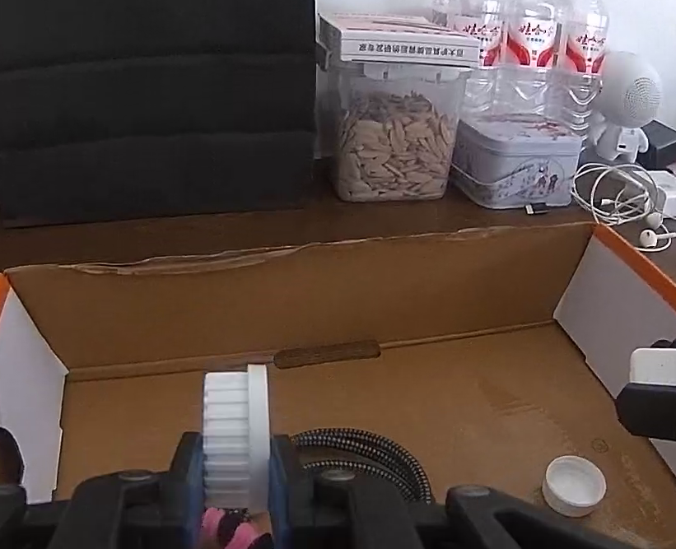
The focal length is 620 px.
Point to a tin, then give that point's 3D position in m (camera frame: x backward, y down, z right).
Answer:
(517, 158), at (-0.497, -0.097, 0.153)

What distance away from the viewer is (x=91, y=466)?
0.250m

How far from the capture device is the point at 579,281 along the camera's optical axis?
34.8 centimetres

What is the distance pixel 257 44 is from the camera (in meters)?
0.424

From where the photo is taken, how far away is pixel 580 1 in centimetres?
53.9

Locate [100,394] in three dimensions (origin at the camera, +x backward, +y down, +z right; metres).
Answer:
(-0.290, 0.061, -0.119)

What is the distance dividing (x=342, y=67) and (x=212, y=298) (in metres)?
0.227

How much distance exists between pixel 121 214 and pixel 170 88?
0.108 meters

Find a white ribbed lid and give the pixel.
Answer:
[236, 415]

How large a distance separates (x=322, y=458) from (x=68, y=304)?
0.460 ft

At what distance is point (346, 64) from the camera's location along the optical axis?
1.436 feet

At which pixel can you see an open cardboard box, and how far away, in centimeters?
(283,314), 31.5 centimeters

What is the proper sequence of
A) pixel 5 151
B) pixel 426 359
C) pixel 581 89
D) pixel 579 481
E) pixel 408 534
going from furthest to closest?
pixel 581 89, pixel 5 151, pixel 426 359, pixel 579 481, pixel 408 534

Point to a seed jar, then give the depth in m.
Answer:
(394, 142), 0.483 m

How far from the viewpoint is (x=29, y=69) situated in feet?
1.298

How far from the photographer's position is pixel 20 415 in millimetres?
227

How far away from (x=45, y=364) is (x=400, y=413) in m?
0.176

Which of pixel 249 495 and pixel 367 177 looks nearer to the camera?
pixel 249 495

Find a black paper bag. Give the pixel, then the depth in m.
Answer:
[142, 11], 0.396 m

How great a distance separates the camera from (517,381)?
323 mm

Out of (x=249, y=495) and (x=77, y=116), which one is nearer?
(x=249, y=495)

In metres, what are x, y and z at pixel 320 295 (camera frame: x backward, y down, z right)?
(-0.314, 0.010, -0.009)
